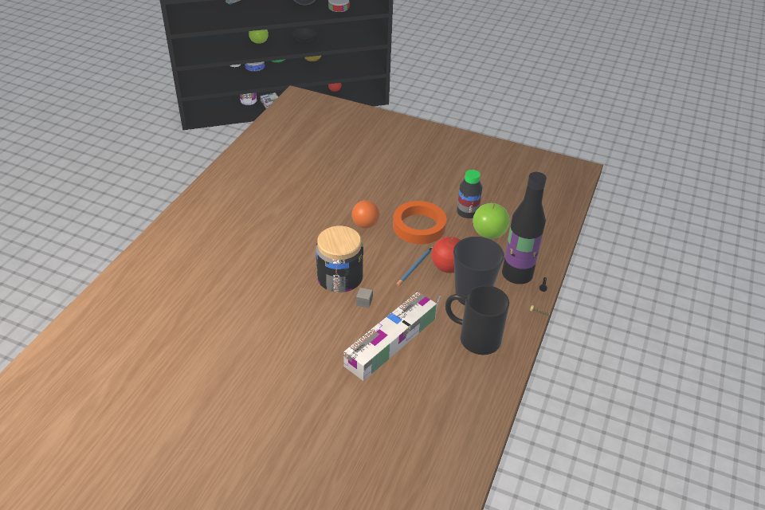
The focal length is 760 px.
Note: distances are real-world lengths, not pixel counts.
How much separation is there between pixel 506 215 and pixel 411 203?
0.655 ft

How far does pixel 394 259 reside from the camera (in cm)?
148.5

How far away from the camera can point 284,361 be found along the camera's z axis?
4.239ft

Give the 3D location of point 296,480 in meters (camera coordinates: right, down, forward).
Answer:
(-0.128, 0.334, 1.129)

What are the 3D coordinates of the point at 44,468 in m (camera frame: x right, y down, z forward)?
(-0.503, 0.317, 1.131)

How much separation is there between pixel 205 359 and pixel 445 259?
0.468 meters

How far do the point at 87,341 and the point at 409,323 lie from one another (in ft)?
1.827

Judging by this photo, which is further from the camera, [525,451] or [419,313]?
[525,451]

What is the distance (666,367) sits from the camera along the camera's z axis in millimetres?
2344

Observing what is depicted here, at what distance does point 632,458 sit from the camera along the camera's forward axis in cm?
210.4

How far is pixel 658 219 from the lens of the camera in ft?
9.410

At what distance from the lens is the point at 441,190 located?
1.649 m

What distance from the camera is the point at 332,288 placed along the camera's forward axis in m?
1.401

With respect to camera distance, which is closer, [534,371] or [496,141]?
[496,141]

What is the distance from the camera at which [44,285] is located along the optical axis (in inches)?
99.24

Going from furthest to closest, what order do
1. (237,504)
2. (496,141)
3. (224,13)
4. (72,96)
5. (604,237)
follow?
1. (72,96)
2. (224,13)
3. (604,237)
4. (496,141)
5. (237,504)

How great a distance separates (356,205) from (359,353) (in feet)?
1.224
